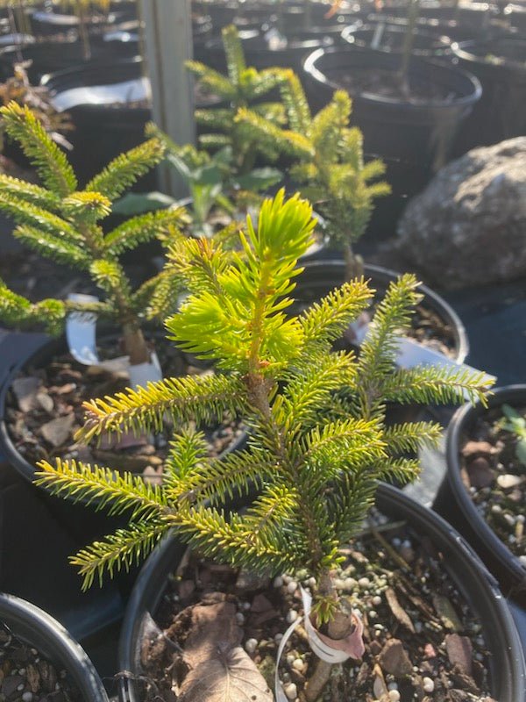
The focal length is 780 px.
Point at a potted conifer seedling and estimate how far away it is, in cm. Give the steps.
Position in the image: (344, 200)
Opposite edges: (280, 87), (457, 361)
Apparent span = √((457 - 280)² + (361 - 87)²) = 326 px
Actual span ≈ 29.3 cm
Distance from the camera = focal length × actual span / apparent span = 780 × 29.3 / 326 = 70.1 cm
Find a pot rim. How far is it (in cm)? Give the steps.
Position in the image: (391, 101)
Opposite edges: (303, 62), (480, 96)
Apparent span = √((480 - 303)² + (96 - 62)²) = 180 px
Actual span ≈ 26.0 cm
Distance from the camera = focal length × actual span / apparent span = 780 × 26.0 / 180 = 112.7 cm
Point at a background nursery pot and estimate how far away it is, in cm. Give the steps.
Position in the image: (394, 115)
Opposite edges: (303, 64), (458, 127)
Apparent span = √((458 - 303)² + (127 - 64)²) = 167 px
Actual span ≈ 22.7 cm
Distance from the camera = focal length × actual span / apparent span = 780 × 22.7 / 167 = 106.0 cm
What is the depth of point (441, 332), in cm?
75.7
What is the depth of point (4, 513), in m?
0.65
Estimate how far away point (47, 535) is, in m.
0.64
